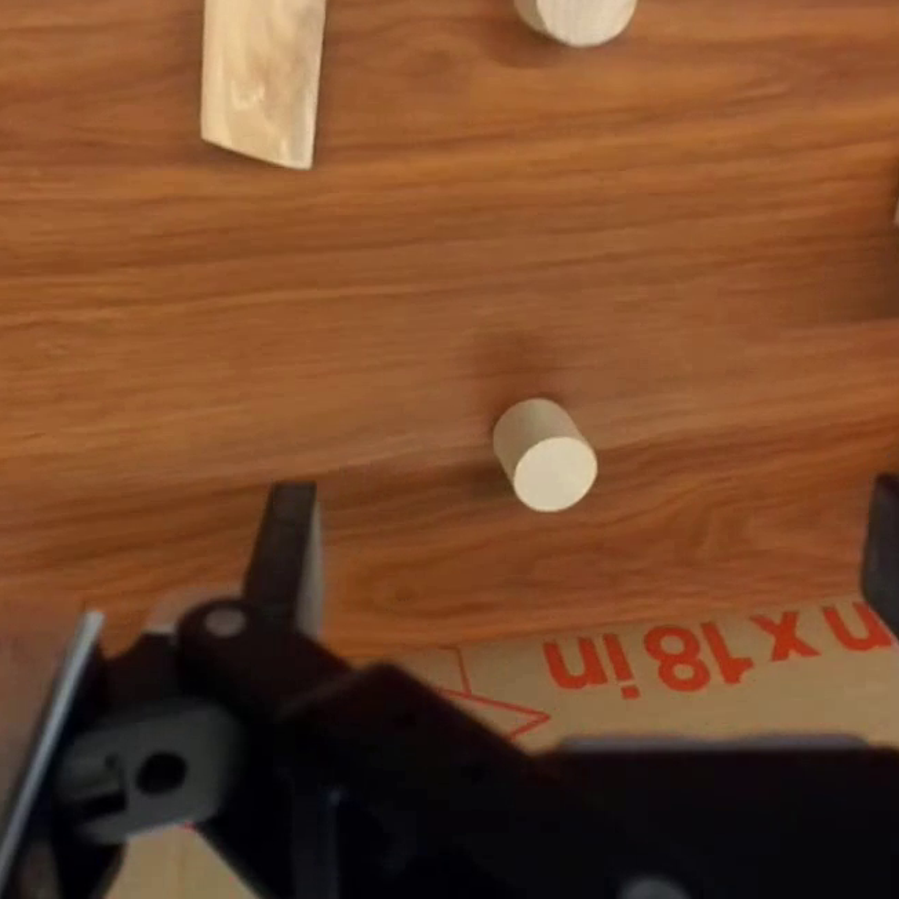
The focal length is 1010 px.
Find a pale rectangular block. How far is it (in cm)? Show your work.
Location: (265, 0)
Edges: (203, 58), (318, 68)
Size in the image = √((318 - 203)² + (68 - 58)²) = 115 px
Actual size ≈ 3.1 cm
Distance from the camera = focal length · actual size / size in the image = 1010 · 3.1 / 115 = 27.2 cm
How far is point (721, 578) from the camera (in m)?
0.411
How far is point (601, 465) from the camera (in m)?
0.377
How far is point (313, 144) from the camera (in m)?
0.310
